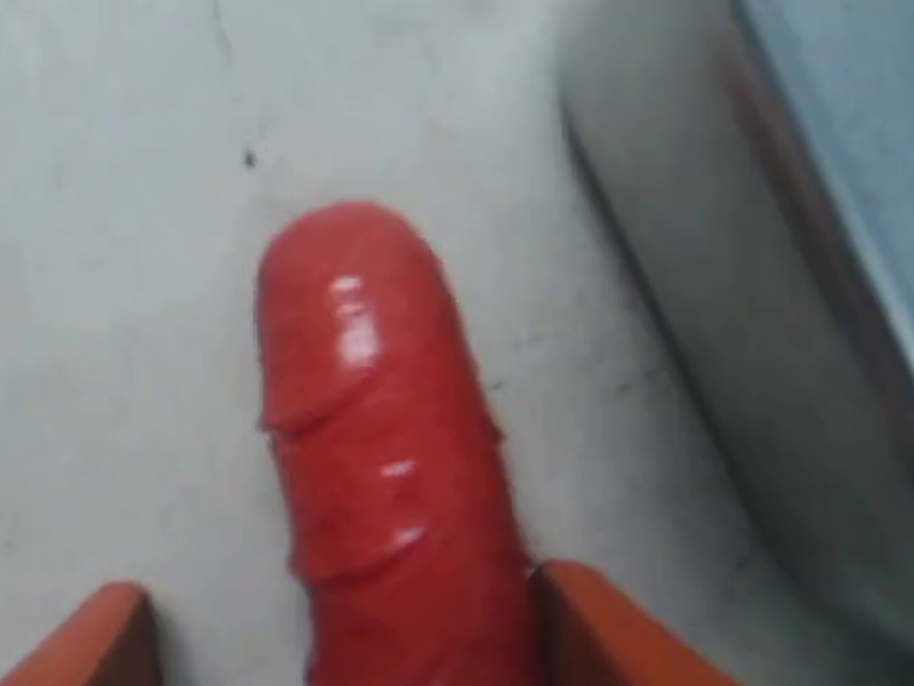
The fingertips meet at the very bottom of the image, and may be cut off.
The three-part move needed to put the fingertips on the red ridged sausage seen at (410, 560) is 0.6 cm right, 2.1 cm up and 1.2 cm back.
